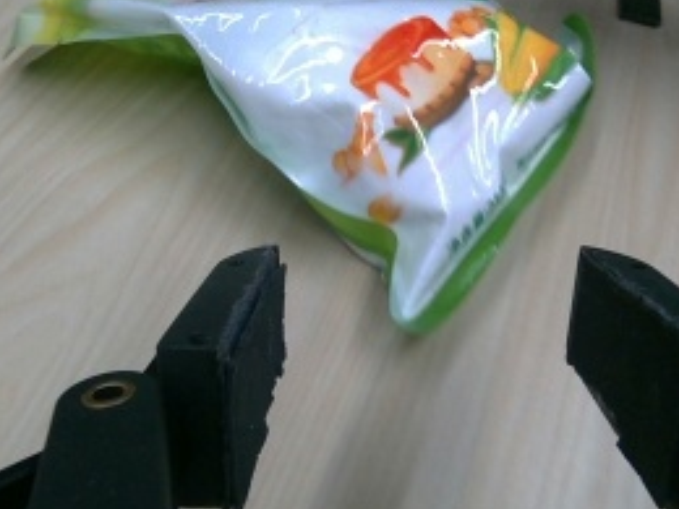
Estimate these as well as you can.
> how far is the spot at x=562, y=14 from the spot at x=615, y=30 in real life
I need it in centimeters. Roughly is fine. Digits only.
3
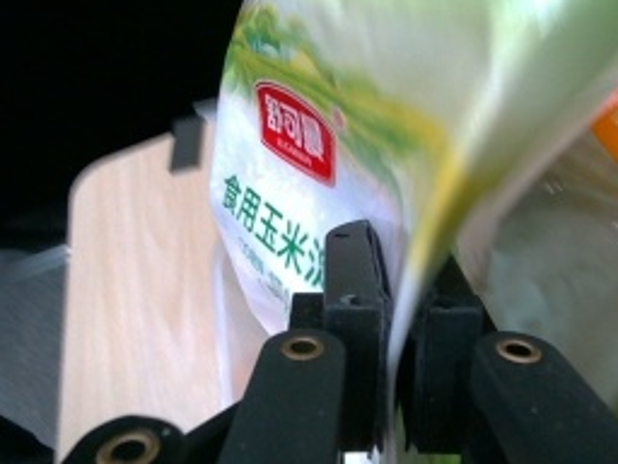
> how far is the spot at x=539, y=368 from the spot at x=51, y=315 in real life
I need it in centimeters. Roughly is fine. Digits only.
126
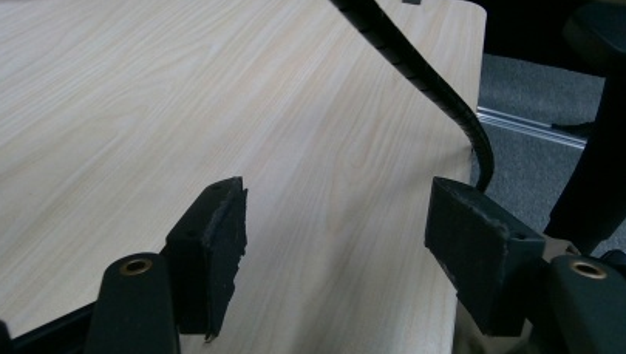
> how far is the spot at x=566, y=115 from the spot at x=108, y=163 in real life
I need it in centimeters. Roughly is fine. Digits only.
150
